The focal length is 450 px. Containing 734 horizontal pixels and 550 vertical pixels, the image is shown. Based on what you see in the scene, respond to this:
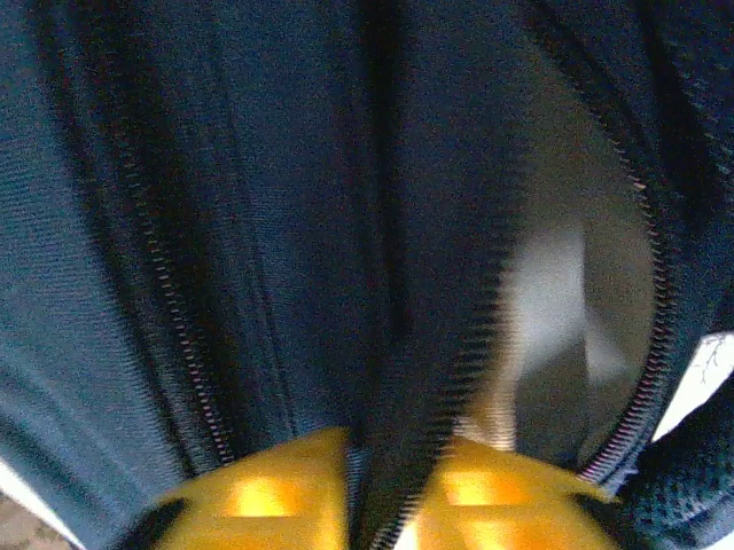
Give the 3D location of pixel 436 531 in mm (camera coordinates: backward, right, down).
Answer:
(-58, 9, 33)

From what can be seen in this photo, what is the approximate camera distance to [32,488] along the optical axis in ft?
0.419

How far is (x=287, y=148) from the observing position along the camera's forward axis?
9.0 cm

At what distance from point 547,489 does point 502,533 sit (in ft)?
0.033

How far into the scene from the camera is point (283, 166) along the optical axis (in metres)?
0.092

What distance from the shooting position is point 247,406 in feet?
0.371

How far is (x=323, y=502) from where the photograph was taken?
0.062 metres

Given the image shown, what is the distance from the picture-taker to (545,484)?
0.065 meters

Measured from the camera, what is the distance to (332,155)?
0.300ft

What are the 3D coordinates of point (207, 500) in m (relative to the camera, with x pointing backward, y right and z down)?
(-0.063, -0.023, 0.032)

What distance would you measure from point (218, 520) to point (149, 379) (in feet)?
0.188

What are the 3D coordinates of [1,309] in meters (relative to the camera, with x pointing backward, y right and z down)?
(-0.098, -0.081, 0.008)

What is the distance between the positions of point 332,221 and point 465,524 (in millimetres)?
63

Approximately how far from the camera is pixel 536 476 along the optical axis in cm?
6.8

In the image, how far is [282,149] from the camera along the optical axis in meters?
0.090
